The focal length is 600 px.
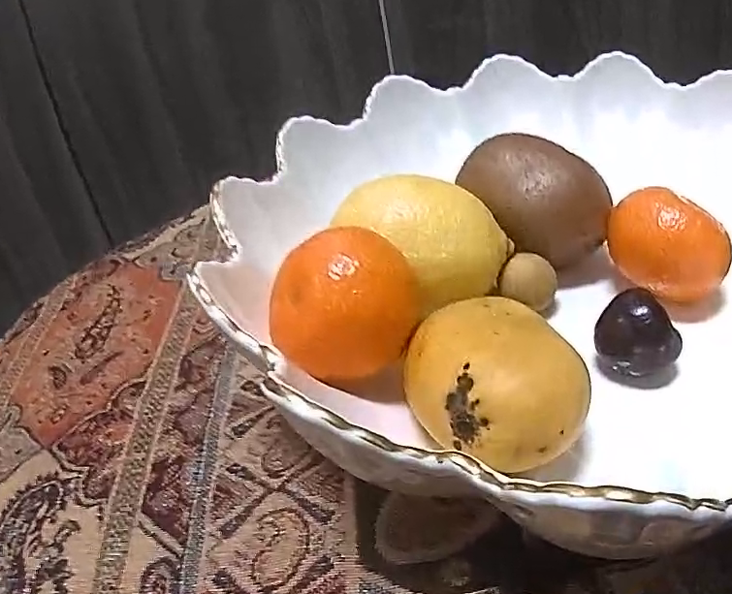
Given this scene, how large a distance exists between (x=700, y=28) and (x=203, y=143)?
2.006 ft

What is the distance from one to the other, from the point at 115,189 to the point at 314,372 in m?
0.663

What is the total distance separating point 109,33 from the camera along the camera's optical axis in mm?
614

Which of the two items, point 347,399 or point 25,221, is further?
point 25,221

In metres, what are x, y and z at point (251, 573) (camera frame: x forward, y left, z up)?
(0.159, 0.036, -0.078)

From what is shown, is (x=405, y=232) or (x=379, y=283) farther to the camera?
(x=405, y=232)

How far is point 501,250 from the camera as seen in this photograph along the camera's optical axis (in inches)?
8.15

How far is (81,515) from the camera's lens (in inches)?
7.49

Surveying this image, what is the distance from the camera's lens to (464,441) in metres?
0.136

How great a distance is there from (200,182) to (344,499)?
63.0cm

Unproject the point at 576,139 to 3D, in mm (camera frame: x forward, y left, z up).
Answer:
(296, -106, 88)

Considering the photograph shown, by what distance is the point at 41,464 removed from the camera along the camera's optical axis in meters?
0.219

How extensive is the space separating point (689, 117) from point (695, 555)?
23.2 cm

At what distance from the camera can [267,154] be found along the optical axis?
0.715m

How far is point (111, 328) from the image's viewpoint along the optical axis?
0.957ft

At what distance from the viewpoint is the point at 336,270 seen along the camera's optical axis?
165mm

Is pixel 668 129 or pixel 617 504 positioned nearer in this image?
pixel 617 504
